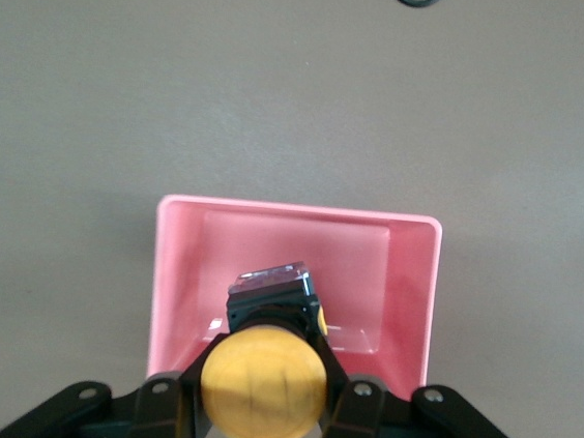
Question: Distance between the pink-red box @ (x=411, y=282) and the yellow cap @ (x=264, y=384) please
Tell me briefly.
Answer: Around 0.137m.

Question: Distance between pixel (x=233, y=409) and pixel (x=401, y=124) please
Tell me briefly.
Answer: Around 0.212m.

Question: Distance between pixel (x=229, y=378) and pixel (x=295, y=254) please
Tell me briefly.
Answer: Around 0.154m.

